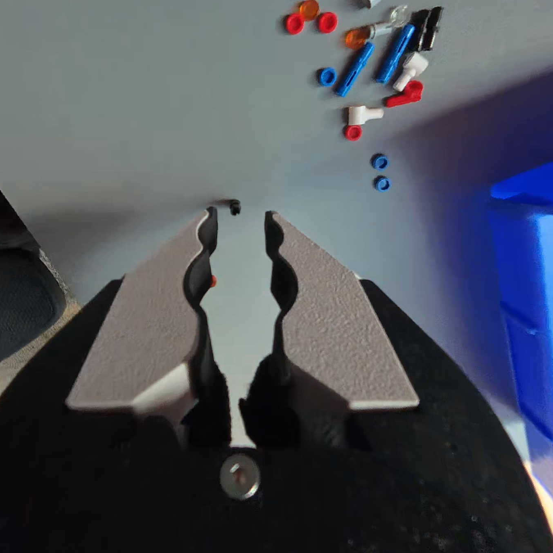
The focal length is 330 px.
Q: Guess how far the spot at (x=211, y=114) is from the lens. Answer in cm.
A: 15.3
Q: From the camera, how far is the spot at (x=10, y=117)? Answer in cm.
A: 14.2
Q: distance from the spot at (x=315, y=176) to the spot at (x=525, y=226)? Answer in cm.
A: 9.2
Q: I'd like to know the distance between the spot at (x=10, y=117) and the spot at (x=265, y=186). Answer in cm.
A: 13.0
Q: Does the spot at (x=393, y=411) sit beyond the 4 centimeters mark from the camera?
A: yes
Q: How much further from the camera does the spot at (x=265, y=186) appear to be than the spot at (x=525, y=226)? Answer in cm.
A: 2.7
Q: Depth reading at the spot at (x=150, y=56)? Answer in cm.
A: 13.8
